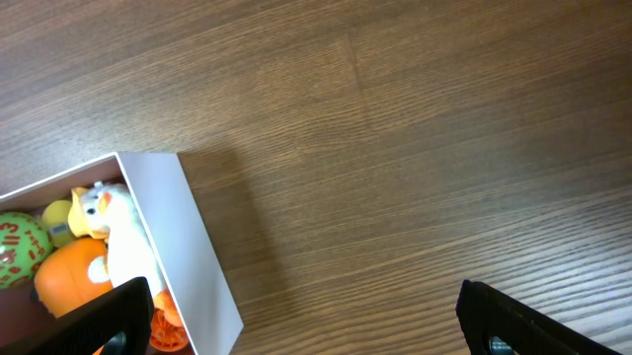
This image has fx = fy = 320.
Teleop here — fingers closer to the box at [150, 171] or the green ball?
the box
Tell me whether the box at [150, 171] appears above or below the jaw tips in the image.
above
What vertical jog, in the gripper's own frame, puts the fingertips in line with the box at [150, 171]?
down 0.035 m
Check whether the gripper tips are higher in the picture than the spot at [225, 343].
yes
